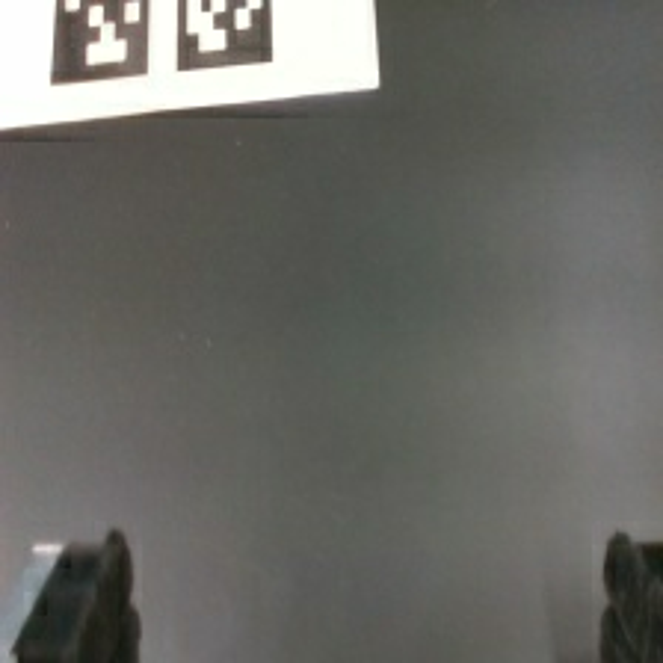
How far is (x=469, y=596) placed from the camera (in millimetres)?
189

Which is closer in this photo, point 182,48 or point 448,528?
point 448,528

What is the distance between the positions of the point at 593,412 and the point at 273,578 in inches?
5.54

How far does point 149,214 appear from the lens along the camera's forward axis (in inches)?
8.46

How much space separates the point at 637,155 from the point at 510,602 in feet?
0.438

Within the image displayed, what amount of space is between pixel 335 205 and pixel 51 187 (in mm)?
131

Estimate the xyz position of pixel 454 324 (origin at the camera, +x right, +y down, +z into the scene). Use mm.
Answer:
(52, -1, 207)

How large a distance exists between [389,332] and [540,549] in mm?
79

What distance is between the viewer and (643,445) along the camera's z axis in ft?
0.652

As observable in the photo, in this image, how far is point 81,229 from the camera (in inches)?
8.41

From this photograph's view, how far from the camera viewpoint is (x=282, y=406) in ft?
0.658

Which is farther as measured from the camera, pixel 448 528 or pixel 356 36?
pixel 356 36

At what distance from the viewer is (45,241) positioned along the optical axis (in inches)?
8.37

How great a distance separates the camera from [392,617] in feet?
0.614

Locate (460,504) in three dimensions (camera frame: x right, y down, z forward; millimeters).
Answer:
(51, 42, 194)

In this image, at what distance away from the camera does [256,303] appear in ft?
0.683

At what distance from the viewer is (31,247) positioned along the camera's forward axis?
212 mm

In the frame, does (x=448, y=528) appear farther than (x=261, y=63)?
No

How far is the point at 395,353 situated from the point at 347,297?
0.083 feet

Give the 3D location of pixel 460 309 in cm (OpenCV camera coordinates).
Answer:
(5.5, -0.4, 20.8)

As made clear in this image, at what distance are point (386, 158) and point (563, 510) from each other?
0.115 m
